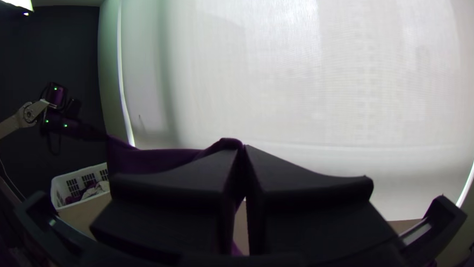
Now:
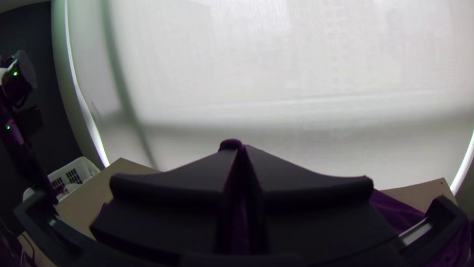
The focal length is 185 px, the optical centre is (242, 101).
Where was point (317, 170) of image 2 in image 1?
hidden
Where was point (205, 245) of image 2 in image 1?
on the gripper
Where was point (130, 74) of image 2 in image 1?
[186, 103]
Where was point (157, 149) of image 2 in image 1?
hidden
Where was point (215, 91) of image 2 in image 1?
[259, 133]
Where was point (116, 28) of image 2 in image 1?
[176, 61]
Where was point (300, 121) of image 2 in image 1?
[319, 163]
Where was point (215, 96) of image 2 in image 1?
[259, 136]
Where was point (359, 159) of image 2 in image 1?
hidden
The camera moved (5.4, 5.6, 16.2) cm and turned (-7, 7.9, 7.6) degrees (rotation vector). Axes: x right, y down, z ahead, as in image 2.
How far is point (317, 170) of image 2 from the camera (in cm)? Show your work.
Match in image 1: hidden, so can't triangulate
Depth: about 46.1 cm
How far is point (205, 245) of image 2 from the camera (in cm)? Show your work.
Match in image 1: it moves with the camera, so can't triangulate
Depth: about 2.8 cm
